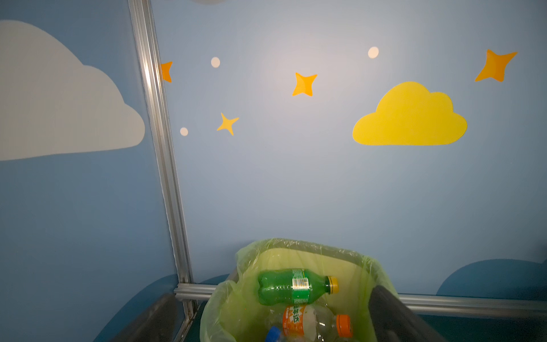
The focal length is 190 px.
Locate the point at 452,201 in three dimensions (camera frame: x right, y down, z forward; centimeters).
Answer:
(46.1, 3.0, 48.2)

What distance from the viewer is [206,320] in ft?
0.82

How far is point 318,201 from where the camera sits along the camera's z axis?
506mm

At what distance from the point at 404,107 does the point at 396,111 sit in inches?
0.70

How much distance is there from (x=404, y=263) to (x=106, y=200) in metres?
0.74

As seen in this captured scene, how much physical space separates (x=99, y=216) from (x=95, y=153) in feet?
0.35

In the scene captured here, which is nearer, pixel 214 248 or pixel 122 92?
pixel 122 92

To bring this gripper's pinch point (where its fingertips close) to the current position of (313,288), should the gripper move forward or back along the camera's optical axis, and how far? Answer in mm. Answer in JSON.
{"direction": "forward", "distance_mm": 291}

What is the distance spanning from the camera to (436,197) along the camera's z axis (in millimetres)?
482

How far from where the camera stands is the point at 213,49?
422 millimetres

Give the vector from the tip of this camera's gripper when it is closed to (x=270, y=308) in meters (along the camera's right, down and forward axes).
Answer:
(0.003, 0.182, 0.305)

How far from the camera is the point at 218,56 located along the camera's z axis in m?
0.42

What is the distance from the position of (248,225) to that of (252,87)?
1.073ft

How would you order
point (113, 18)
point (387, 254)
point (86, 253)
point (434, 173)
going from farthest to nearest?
point (387, 254), point (434, 173), point (113, 18), point (86, 253)

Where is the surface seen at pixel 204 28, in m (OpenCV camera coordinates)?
(-0.140, -0.322, 0.413)

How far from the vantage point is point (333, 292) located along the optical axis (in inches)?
15.20

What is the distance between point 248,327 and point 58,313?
293 mm

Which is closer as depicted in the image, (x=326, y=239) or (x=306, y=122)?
(x=306, y=122)

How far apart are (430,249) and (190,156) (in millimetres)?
686

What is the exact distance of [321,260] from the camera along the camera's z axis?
15.50 inches

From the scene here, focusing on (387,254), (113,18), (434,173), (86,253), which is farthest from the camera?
(387,254)

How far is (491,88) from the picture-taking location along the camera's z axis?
405 mm

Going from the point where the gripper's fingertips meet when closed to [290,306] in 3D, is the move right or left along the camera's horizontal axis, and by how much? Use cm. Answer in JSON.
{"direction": "right", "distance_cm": 4.2}

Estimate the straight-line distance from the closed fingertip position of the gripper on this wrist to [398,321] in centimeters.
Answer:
5.4

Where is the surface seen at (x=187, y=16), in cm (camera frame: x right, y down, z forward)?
(-17.5, -34.2, 40.9)

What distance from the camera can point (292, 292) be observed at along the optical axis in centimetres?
38.2

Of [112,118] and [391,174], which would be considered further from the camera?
[391,174]
